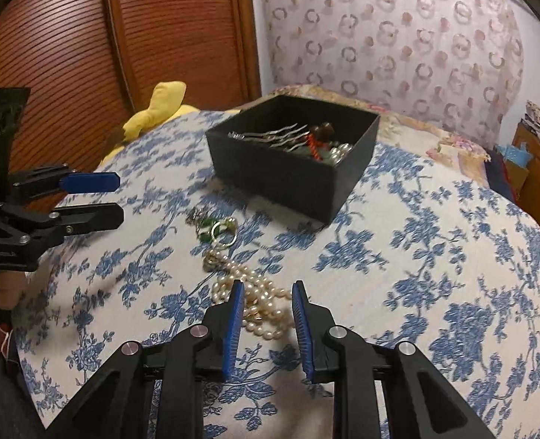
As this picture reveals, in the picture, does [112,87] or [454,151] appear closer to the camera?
[112,87]

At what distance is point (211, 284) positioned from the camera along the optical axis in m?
0.153

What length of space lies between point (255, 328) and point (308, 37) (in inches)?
88.20

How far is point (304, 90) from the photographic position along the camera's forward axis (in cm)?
122.1

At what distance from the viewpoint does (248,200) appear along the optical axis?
209 millimetres

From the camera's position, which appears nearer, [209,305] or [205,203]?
[209,305]

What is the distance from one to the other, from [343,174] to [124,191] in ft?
0.829

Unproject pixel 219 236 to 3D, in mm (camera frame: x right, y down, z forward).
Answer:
(-40, 13, 182)

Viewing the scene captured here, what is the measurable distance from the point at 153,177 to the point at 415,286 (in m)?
0.295

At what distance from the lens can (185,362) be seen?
0.058m

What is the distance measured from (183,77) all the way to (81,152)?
54.8 centimetres

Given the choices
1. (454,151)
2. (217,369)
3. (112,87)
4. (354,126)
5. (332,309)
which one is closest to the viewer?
(217,369)

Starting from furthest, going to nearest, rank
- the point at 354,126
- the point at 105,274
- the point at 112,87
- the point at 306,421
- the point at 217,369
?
the point at 112,87 > the point at 354,126 > the point at 105,274 > the point at 306,421 > the point at 217,369

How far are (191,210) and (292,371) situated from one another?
16.2 cm

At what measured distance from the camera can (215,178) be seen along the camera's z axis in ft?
0.783

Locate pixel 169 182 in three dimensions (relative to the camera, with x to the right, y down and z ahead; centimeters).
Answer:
(-11.5, -4.3, 24.5)

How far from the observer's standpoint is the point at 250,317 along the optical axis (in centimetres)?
13.2

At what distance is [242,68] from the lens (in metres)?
1.138

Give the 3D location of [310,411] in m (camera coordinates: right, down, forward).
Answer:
(0.022, 0.103, 0.090)

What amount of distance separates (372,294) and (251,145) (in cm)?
13.8

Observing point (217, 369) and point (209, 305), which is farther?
point (209, 305)

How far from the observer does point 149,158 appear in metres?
0.299

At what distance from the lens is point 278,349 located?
0.118m
